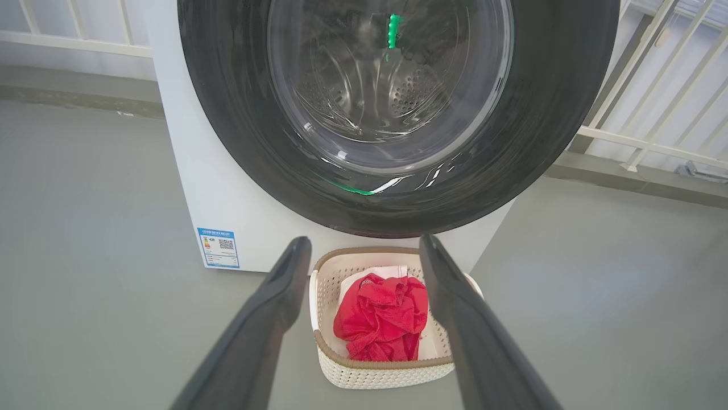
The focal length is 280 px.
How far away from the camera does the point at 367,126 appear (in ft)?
1.480

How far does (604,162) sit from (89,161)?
2086mm

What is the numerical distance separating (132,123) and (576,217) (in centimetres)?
169.2

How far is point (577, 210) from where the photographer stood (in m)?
1.154

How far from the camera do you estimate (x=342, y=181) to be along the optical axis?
456mm

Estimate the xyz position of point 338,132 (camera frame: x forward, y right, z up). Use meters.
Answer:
(0.448, -0.041, 0.136)

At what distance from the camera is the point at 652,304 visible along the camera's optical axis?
80.8 centimetres

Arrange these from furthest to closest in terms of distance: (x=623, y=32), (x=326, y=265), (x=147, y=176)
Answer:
(x=623, y=32) > (x=147, y=176) > (x=326, y=265)

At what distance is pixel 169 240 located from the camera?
587 mm

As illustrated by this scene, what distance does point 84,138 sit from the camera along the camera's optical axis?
0.780 m

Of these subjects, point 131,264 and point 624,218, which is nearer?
point 131,264

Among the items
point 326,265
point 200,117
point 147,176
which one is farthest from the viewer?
point 147,176

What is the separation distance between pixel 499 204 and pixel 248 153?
0.392 meters

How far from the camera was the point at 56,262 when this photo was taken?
19.17 inches

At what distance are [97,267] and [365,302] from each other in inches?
20.21

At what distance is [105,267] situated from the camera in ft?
1.661

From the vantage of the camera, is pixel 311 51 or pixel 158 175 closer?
pixel 311 51

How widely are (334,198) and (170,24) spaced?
298mm

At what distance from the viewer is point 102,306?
453 mm

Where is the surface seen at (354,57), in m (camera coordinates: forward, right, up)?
(0.393, -0.014, 0.229)

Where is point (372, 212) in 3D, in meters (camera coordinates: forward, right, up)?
(0.467, 0.014, 0.008)

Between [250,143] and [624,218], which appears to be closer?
[250,143]

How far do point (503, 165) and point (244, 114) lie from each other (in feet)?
1.263
